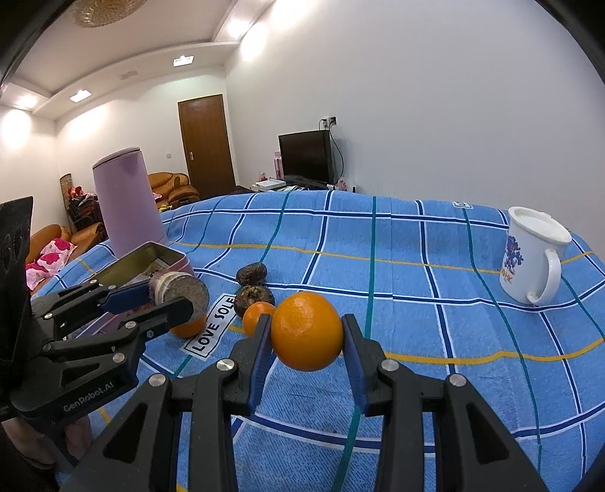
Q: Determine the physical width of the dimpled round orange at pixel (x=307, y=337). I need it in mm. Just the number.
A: 34
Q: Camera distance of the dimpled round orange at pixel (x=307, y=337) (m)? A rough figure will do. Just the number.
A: 0.10
